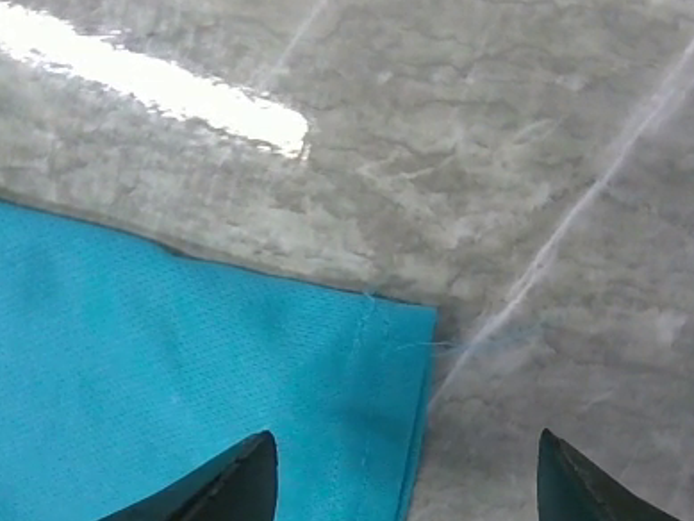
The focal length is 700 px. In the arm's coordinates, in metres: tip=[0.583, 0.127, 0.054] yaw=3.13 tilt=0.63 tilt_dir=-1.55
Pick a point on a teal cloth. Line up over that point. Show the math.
Teal cloth: at (47, 366)
Where the gripper would land: (411, 404)
Gap right in the image ≈ -0.094 m
Gap up in the image ≈ 0.010 m
Image right, in the arm's axes = (cos(yaw), sin(yaw)) = (cos(3.13), sin(3.13)) = (-1.000, 0.012)
Image up, in the arm's axes = (-sin(yaw), cos(yaw)) = (-0.012, -1.000)
Move = gap right × image right + gap up × image up = -0.094 × (-1.000, 0.012) + 0.010 × (-0.012, -1.000) = (0.094, -0.011) m
Target = tip + move = (0.583, 0.127) + (0.094, -0.011) = (0.677, 0.116) m
Distance to move = √(0.094² + (-0.011)²) = 0.095 m
Lined up already (within 0.02 m)? 0.095 ≥ 0.02, so no
